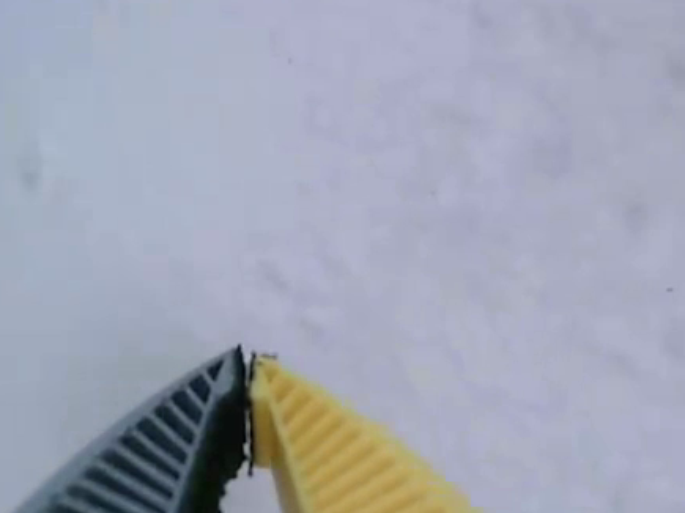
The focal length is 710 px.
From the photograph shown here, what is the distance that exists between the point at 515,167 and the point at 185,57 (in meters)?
0.150

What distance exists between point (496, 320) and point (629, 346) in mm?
38

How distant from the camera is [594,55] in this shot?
0.728 ft

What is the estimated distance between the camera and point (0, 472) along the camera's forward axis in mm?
324

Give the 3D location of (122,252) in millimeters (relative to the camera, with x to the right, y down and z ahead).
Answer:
(-96, -2, 303)

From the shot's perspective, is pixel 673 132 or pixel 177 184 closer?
pixel 673 132

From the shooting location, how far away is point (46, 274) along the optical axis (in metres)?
0.323

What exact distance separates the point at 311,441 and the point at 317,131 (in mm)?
174

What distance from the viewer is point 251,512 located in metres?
0.262

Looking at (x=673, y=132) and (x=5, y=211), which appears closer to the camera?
(x=673, y=132)

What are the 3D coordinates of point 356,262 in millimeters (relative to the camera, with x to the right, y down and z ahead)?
(5, 2, 253)

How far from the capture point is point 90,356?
306 millimetres

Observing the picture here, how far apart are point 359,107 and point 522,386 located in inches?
4.36

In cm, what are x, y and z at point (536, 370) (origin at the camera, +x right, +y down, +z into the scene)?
(5.9, 3.5, 22.2)

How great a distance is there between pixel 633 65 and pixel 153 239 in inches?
7.49

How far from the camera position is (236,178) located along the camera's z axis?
0.915ft

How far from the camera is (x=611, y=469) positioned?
21.0 centimetres

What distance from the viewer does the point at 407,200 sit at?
24.5 cm

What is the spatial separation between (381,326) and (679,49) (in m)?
0.123

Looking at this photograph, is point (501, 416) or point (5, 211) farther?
point (5, 211)

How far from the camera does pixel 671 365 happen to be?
206mm
